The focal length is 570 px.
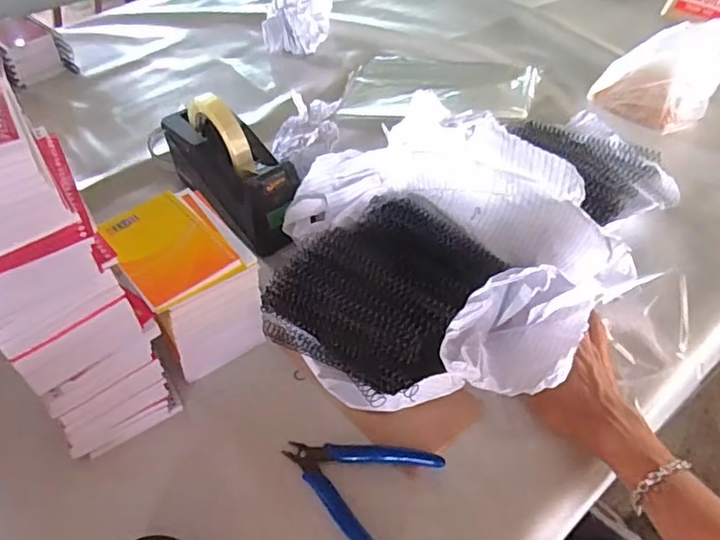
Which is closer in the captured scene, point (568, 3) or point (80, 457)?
point (80, 457)

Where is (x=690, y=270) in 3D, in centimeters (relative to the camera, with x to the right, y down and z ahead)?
(32.2, 0.0, 55.2)

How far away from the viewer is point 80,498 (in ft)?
1.49

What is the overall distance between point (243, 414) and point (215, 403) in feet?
0.10

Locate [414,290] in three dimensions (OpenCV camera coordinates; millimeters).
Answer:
(47, 17, 485)

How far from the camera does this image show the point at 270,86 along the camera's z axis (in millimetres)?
868

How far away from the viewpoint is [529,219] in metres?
0.53

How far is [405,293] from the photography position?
0.48m

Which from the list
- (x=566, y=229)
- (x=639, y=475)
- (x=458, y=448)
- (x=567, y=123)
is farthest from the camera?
(x=567, y=123)

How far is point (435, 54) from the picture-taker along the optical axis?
867 mm

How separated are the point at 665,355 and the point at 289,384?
327 millimetres

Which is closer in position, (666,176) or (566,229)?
(566,229)

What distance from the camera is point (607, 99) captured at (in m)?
0.74

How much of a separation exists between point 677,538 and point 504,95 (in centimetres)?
58.5

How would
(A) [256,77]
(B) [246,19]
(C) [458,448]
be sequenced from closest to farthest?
(C) [458,448], (A) [256,77], (B) [246,19]

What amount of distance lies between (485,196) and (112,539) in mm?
431

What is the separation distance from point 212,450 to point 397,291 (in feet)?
0.66

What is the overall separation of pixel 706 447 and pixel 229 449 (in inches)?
21.81

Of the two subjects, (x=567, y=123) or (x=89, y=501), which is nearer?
(x=89, y=501)

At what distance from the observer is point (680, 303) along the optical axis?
512 mm

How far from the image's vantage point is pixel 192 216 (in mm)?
510

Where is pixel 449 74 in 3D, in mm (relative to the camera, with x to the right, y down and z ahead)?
(131, -288, 829)

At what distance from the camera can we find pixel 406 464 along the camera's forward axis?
0.44 meters
